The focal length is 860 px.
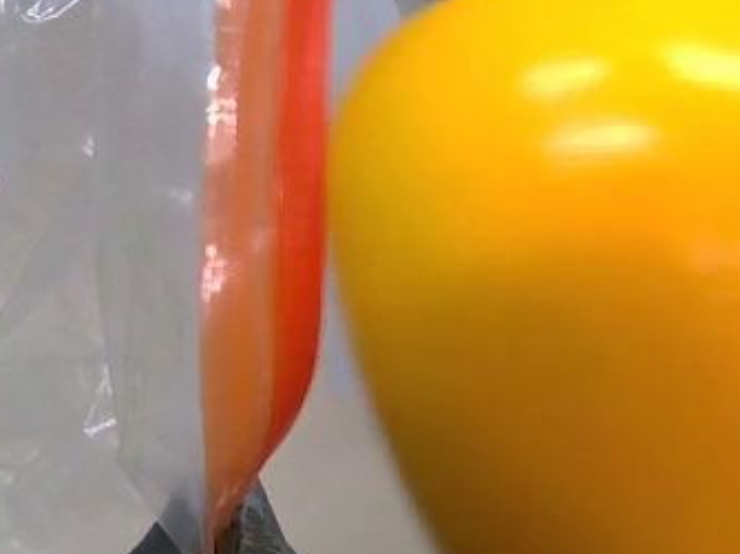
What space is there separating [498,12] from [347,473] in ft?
1.124

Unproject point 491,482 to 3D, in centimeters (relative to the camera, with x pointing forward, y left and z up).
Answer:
(7.8, -1.1, -1.9)

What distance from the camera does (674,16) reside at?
6.9cm

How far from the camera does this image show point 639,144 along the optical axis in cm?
6.7

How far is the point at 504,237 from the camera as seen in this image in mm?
70

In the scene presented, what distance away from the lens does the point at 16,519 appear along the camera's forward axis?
0.333 meters

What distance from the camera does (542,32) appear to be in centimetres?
7.1

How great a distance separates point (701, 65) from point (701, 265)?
0.015 meters

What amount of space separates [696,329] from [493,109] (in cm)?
2.3

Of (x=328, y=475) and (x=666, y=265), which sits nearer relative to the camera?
(x=666, y=265)

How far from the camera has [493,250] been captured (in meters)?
0.070

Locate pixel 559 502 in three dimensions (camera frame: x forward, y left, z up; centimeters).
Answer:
(7.6, -1.6, -2.0)

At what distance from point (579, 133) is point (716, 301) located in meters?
0.016

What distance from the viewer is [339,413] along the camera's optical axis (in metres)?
0.404

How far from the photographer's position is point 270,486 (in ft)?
1.261

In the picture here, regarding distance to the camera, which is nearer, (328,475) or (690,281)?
(690,281)
